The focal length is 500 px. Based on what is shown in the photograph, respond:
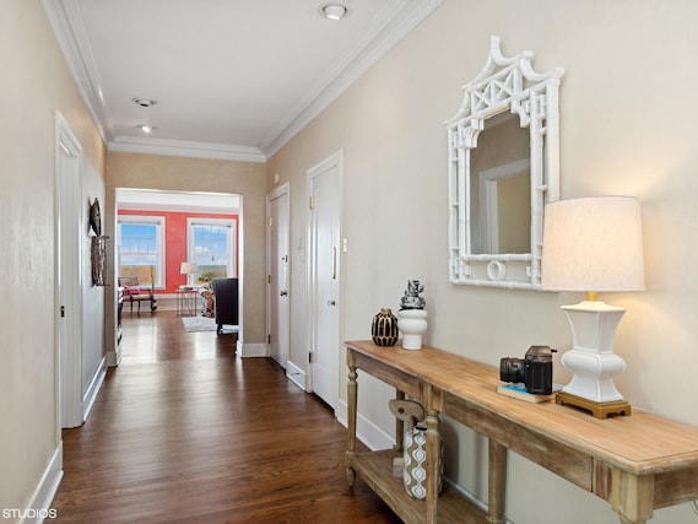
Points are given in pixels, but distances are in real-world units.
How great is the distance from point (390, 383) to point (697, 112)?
5.04ft

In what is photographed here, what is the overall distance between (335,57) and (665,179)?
2.57m

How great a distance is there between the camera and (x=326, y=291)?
4.17 m

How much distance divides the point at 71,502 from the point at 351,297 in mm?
2039

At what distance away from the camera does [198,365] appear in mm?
5767

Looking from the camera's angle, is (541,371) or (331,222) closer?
(541,371)

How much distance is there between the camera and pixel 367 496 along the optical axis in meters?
2.61

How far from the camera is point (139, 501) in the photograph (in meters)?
2.53

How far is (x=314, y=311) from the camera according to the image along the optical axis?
14.7 ft

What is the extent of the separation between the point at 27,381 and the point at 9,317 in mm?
436

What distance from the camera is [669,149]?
142 centimetres

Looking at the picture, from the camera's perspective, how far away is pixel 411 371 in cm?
202

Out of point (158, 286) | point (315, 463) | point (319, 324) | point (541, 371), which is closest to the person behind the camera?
point (541, 371)

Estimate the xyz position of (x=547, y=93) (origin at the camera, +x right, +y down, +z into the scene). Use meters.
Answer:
(0.71, -0.60, 1.79)

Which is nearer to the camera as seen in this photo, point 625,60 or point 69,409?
point 625,60

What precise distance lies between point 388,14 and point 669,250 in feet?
6.81

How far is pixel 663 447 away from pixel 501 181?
1.17 metres

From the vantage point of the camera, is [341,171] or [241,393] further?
[241,393]

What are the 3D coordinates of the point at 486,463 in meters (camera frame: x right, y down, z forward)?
(0.60, 0.88, 2.18)

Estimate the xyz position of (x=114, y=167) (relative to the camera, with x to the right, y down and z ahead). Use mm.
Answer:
(-2735, -1102, 5789)

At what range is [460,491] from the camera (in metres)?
2.32

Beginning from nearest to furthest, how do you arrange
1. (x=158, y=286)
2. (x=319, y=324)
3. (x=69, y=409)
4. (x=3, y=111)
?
(x=3, y=111), (x=69, y=409), (x=319, y=324), (x=158, y=286)

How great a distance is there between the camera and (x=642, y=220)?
4.92 feet
